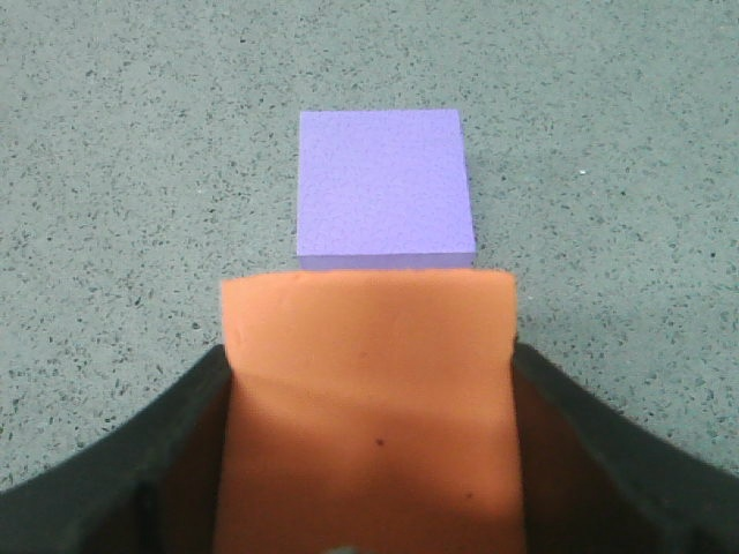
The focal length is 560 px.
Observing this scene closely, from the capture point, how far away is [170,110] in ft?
0.96

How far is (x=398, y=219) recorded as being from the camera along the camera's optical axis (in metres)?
0.19

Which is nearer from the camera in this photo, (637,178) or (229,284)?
(229,284)

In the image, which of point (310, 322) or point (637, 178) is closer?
point (310, 322)

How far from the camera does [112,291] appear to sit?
0.25 m

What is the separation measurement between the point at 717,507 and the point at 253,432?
72 millimetres

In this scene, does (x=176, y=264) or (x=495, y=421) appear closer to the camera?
(x=495, y=421)

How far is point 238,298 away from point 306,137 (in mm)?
115

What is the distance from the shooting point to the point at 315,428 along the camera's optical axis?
0.10m

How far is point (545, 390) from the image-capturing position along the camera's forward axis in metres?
0.10

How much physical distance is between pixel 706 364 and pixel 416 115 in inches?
6.10

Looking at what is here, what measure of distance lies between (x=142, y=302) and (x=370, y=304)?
0.17 metres

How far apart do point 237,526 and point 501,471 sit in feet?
0.16

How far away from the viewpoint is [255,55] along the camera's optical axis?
0.31m

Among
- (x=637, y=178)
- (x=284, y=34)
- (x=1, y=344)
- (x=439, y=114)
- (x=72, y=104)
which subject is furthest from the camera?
(x=284, y=34)

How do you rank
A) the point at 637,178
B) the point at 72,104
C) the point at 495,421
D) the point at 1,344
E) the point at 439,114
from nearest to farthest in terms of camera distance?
1. the point at 495,421
2. the point at 439,114
3. the point at 1,344
4. the point at 637,178
5. the point at 72,104

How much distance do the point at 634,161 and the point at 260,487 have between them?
0.24m

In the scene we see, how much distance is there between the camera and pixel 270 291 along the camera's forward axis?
10.7 centimetres

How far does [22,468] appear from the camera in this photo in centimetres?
21.5

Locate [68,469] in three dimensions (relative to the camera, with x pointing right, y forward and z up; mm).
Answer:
(-38, 73, -28)

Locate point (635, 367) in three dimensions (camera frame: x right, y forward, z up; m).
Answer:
(0.108, 0.232, -0.047)

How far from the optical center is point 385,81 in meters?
0.30

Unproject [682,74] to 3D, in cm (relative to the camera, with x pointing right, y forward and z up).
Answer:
(16.5, 30.1, 9.3)
